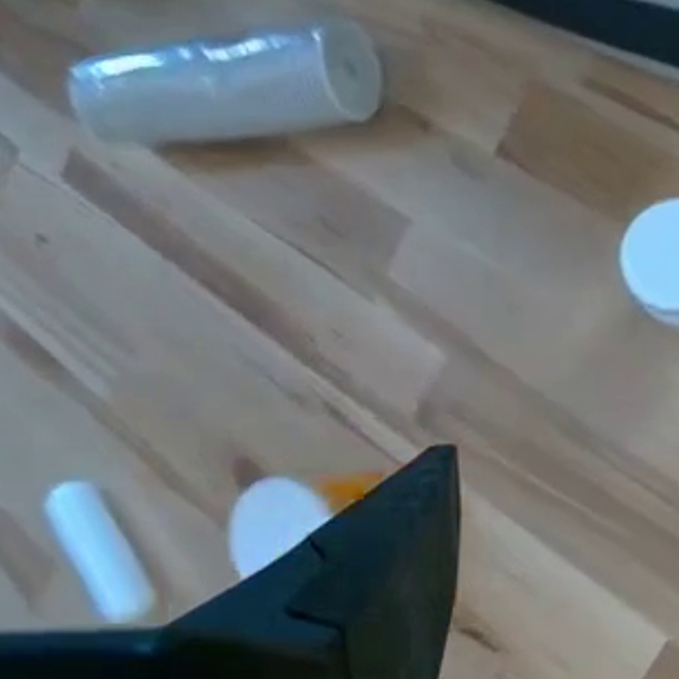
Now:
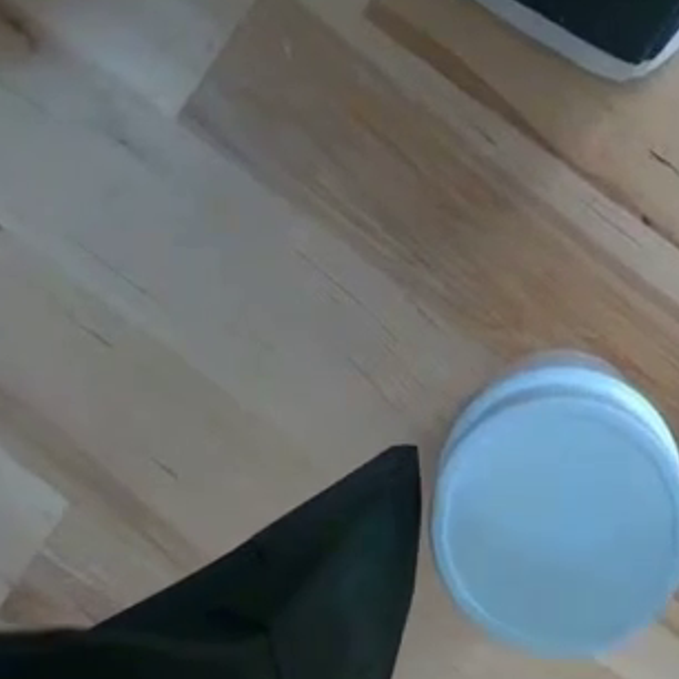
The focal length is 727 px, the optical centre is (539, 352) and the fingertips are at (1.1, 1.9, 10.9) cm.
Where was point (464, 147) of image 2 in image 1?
[643, 143]
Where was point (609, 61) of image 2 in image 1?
out of view
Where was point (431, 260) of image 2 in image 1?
[626, 201]
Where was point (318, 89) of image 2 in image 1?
[562, 126]
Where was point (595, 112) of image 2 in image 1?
out of view
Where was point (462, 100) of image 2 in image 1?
[640, 119]
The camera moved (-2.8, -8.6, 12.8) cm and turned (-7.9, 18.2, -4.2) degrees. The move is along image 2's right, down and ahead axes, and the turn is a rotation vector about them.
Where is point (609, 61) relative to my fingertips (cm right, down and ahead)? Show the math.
Same point in image 1: out of view, so can't triangulate
Depth by eye ≈ 15.7 cm
Right of the camera = (x − centre x) × depth / focal length = (609 − 539) × 15.7 / 727 = 1.5 cm
Down from the camera = (y − centre y) × depth / focal length = (61 − 352) × 15.7 / 727 = -6.3 cm
From the fingertips = (right, down, depth) − fingertips = (1.5, -6.3, 15.7) − (1.1, 1.9, 10.9) = (0.4, -8.2, 4.8) cm
If I closed now, would that point be between the fingertips? no
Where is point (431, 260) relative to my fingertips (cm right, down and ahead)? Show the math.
Same point in image 1: (626, 201)
Lens distortion: small
Corrected for the turn = (626, 201) rotated by (7.9, -18.2, 4.2) degrees = (407, 88)
Parallax in y = 88 − 260 = -172 px
Pixels from centre = 88 − 352 = -264 px
Depth = (focal length × move down − pixels from centre × move ahead) / parallax = (727 × (-8.6) − (-264) × 12.8) / (-172) = (-6252.2 − (-3379.2)) / (-172) = -2873 / (-172) = 16.7 cm
Right of the camera = (x − centre x) × depth / focal length = (431 − 539) × 16.7 / 727 = -2.5 cm
Down from the camera = (y − centre y) × depth / focal length = (260 − 352) × 16.7 / 727 = -2.1 cm
From the fingertips = (right, down, depth) − fingertips = (-2.5, -2.1, 16.7) − (1.1, 1.9, 10.9) = (-3.6, -4.0, 5.8) cm
If I closed now, would that point be between the fingertips? no
